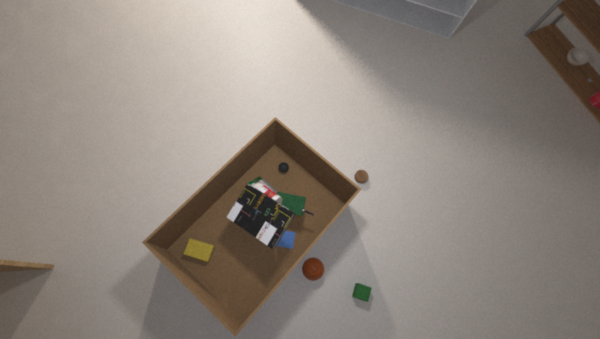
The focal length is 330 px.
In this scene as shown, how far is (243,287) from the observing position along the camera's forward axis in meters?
1.193

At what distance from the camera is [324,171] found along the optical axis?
1.225 m

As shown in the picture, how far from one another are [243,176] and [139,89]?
60.9 cm

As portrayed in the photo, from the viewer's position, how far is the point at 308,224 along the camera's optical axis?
1287 millimetres

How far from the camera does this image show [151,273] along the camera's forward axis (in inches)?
46.72

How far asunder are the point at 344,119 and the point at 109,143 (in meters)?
0.984

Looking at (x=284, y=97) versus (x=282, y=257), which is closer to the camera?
(x=282, y=257)

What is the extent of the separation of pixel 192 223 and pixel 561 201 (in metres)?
1.532

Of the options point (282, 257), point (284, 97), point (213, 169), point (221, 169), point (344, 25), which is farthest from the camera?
point (344, 25)

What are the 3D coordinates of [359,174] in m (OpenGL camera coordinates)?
(0.245, -0.022, -1.353)

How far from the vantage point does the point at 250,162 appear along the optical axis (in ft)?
4.248

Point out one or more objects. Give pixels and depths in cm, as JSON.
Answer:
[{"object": "book", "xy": [260, 216], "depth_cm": 109.8}, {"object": "sponge", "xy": [293, 203], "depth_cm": 119.8}, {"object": "tile", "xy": [286, 240], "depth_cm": 125.9}]

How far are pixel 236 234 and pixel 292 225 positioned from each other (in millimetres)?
216

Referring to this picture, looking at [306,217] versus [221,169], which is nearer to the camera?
[221,169]

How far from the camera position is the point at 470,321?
1218mm

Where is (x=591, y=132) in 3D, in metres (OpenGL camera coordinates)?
(1.358, 0.173, -1.538)

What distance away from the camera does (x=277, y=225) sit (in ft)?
3.533

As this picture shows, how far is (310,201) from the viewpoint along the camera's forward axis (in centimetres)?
131.9
